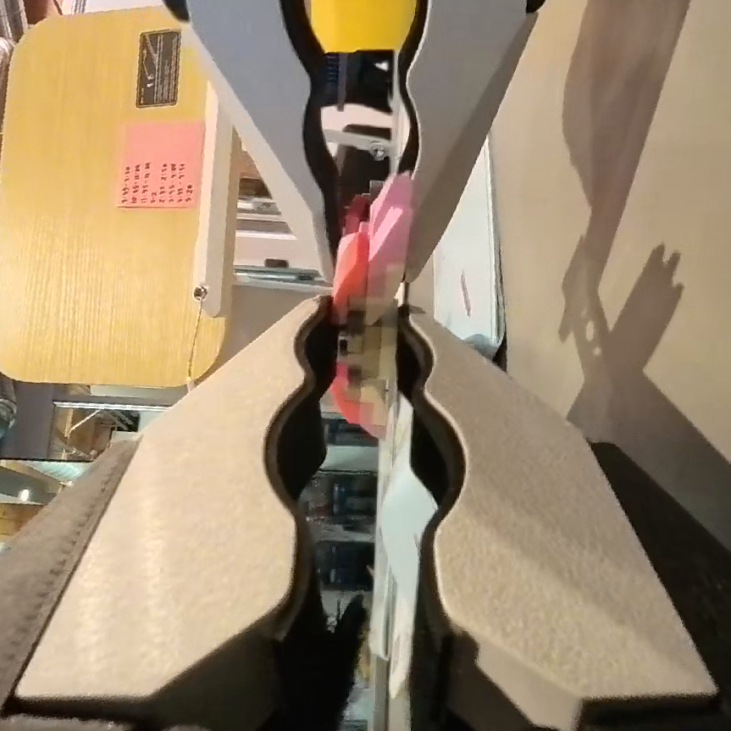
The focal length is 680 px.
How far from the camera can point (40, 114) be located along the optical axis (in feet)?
2.098

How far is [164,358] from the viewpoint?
1.908 feet

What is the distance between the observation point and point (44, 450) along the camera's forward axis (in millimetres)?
4009

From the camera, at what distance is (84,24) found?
0.640m

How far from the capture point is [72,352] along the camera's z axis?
0.604m

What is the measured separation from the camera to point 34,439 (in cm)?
397.9

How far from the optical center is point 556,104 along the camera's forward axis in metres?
0.198

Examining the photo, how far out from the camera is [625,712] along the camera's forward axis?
6.3 cm

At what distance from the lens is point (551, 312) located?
0.626ft
